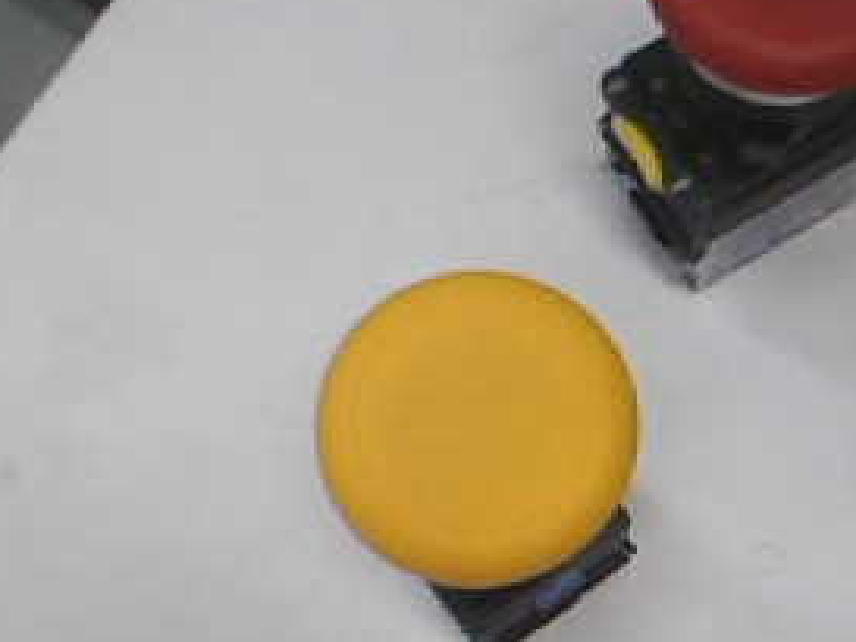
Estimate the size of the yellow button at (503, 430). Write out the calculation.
Actual size ~ 3.7 cm
Opposite edges: (318, 430), (634, 430)
Apparent size = 634 - 318 = 316 px
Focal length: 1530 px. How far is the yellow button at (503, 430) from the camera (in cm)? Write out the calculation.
Depth = focal length * actual size / apparent size = 1530 * 3.7 / 316 = 17.9 cm
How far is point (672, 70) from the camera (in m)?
0.221
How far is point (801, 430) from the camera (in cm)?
25.3
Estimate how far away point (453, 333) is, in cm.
18.2
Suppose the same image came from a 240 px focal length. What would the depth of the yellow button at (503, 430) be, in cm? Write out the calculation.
Depth = focal length * actual size / apparent size = 240 * 3.7 / 316 = 2.8 cm
